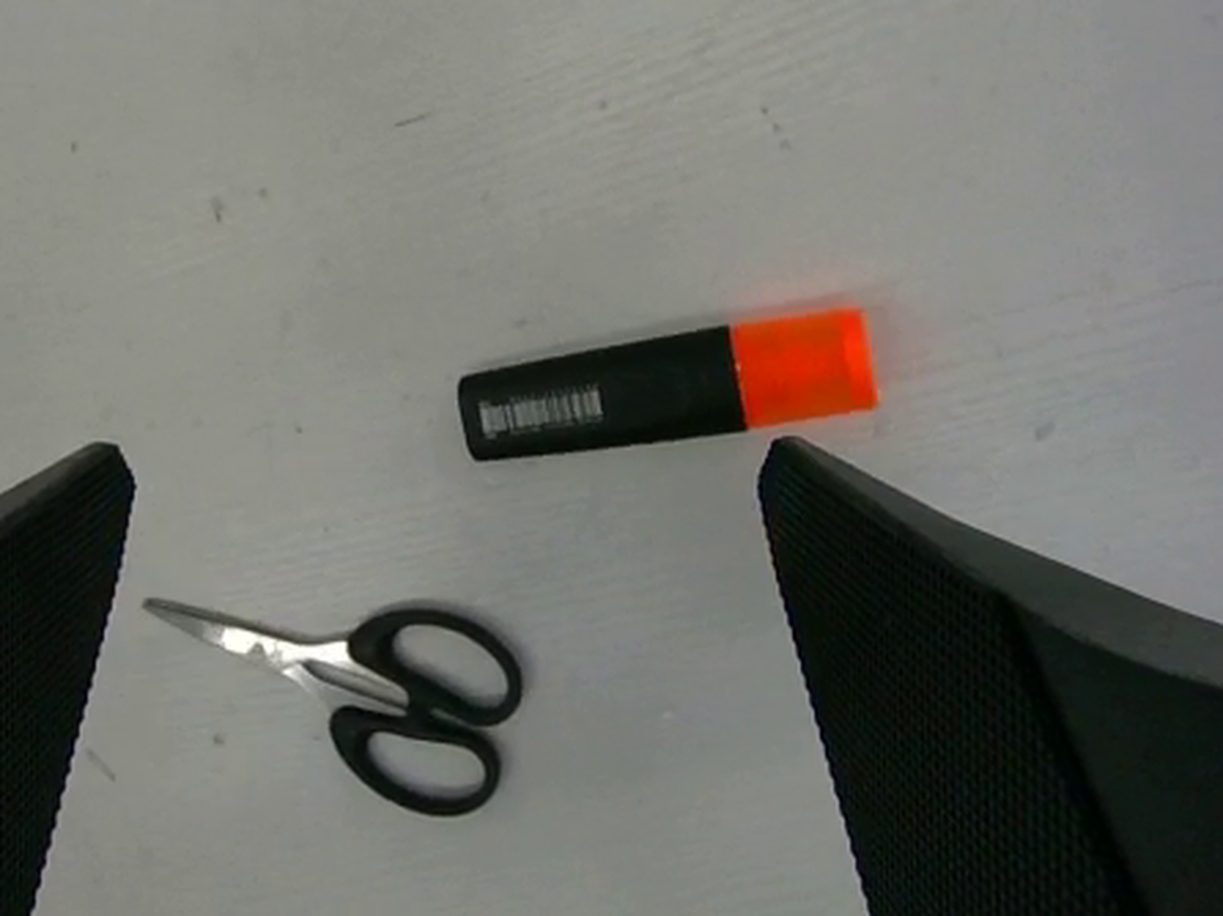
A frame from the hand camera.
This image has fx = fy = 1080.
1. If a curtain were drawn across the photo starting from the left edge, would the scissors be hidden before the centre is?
yes
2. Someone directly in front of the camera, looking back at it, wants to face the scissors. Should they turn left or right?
right
